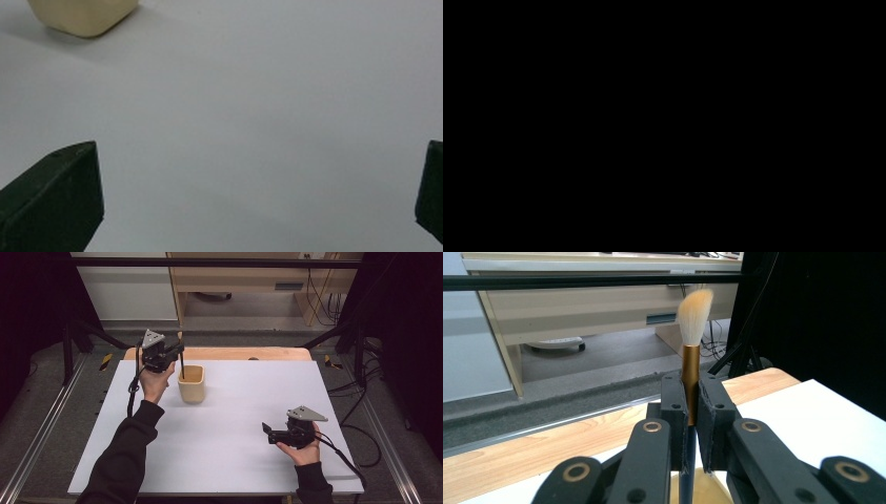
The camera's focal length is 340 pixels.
Input: What distance is the spot at pixel (56,26) from the camera at?
Output: I'd estimate 313 millimetres.
Input: What's farther from the viewpoint: the spot at pixel (35,64) or the spot at pixel (441,66)?
Output: The farther one is the spot at pixel (35,64).
Input: the depth at the spot at pixel (114,29)?
Output: Looks like 325 millimetres.
